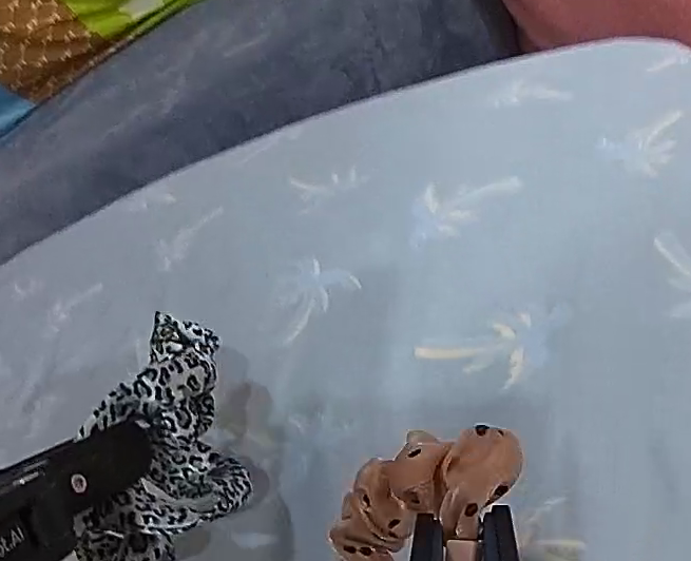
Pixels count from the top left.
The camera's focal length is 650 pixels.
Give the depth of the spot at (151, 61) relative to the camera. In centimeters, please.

78.4

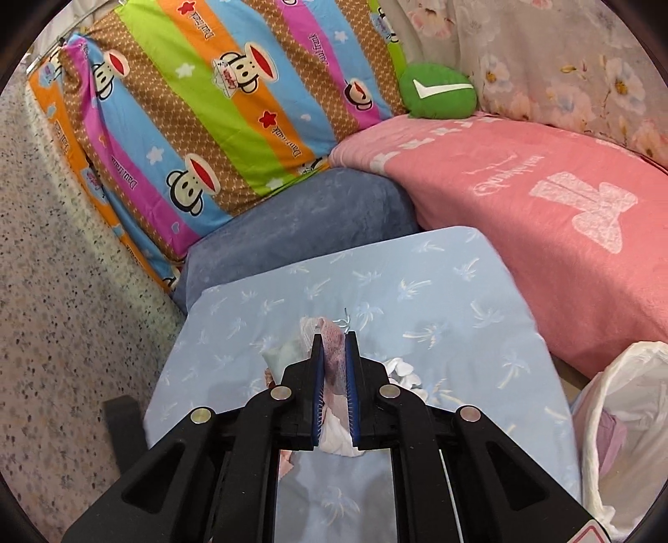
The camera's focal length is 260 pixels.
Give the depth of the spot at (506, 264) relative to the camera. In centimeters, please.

41.8

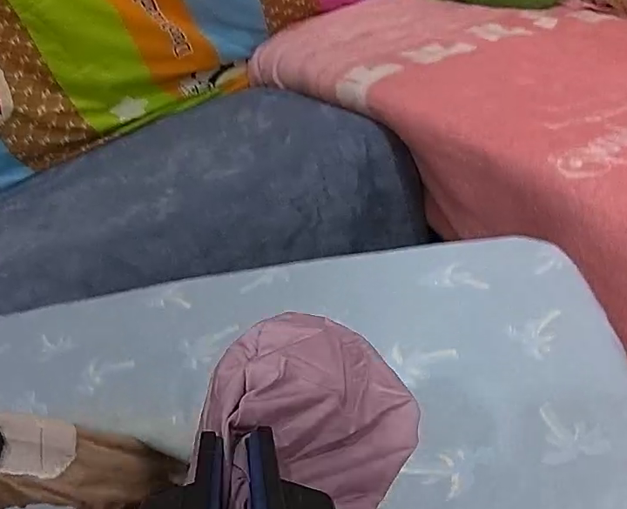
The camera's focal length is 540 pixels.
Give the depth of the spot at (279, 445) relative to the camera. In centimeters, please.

13.7

